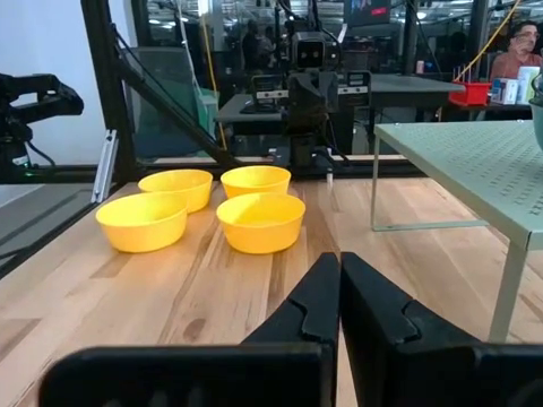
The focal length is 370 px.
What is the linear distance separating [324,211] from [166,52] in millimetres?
2401

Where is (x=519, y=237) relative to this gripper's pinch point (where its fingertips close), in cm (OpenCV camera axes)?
(11.6, 0.0, 8.2)

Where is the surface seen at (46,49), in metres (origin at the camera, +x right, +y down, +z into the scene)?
(-1.674, -1.157, 2.900)

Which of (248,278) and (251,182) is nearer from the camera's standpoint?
(248,278)

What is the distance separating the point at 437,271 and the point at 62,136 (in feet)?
10.773

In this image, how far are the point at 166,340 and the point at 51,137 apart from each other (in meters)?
3.152

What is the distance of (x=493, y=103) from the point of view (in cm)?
207.2

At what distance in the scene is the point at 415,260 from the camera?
0.445 metres

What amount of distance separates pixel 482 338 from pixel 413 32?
4.497 feet

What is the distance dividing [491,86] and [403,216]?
6.613 ft

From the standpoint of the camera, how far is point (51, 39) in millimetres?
2917

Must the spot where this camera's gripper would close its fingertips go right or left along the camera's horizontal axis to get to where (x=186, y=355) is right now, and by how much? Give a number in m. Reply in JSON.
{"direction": "left", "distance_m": 0.029}

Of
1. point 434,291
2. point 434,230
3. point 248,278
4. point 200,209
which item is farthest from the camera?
point 200,209

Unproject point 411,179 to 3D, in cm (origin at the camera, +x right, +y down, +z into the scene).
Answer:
(28.6, -5.0, 72.7)

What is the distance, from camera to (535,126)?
0.803 feet

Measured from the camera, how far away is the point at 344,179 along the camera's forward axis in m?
0.745

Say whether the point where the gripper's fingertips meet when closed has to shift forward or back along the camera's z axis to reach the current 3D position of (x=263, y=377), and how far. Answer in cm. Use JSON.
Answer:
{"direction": "back", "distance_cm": 7.2}

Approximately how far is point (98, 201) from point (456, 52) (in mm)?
2259

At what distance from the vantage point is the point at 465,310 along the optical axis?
13.82 inches

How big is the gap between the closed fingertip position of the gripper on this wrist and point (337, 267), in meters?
0.017

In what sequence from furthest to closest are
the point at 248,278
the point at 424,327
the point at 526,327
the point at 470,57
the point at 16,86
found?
the point at 470,57
the point at 16,86
the point at 248,278
the point at 526,327
the point at 424,327

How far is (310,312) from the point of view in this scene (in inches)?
2.65

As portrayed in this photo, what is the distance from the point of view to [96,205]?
67.5 cm

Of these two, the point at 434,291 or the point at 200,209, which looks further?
the point at 200,209

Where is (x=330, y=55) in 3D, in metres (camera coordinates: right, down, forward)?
(0.092, -0.227, 0.558)

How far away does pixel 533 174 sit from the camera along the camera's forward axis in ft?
0.872

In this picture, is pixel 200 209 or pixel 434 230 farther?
pixel 200 209
